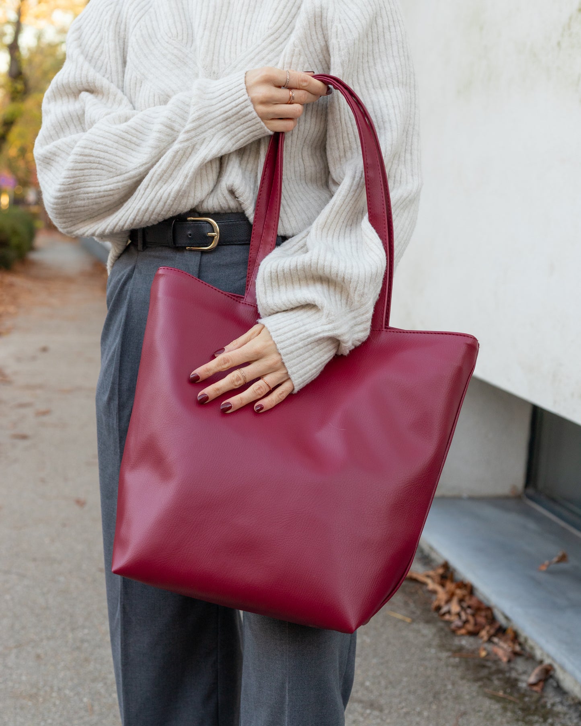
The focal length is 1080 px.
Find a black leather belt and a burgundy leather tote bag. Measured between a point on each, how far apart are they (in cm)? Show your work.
Black leather belt: pixel (194, 232), depth ≈ 134.4 cm
Burgundy leather tote bag: pixel (296, 457), depth ≈ 116.6 cm
Difference in the image plane ≈ 29.2 cm
Depth difference = 134.4 − 116.6 = 17.8 cm
Distance = √(difference in the image plane² + depth difference²) = √(29.2² + 17.8²) = 34.2 cm
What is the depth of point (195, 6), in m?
1.365
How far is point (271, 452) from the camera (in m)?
1.167
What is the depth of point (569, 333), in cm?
197.4
